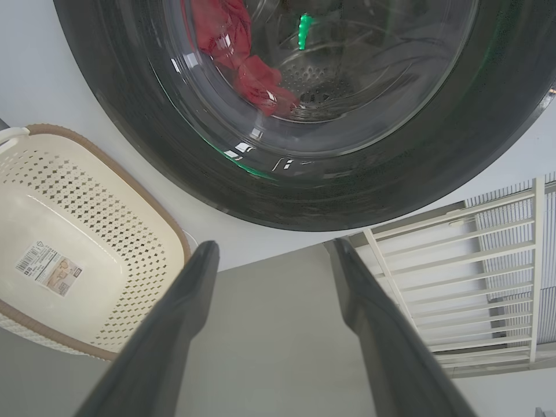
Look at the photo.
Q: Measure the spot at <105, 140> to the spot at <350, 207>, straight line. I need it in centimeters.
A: Roughly 37.2 centimeters
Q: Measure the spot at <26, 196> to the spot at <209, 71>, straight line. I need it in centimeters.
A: Roughly 34.2 centimeters
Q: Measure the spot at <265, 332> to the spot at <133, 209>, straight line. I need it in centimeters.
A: Roughly 65.0 centimeters
